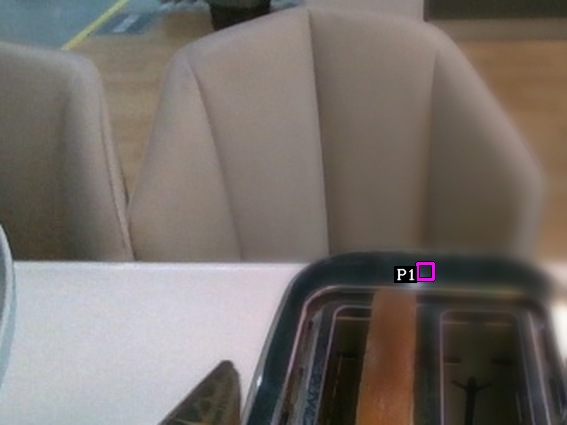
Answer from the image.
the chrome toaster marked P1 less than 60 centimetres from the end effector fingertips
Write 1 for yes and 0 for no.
1
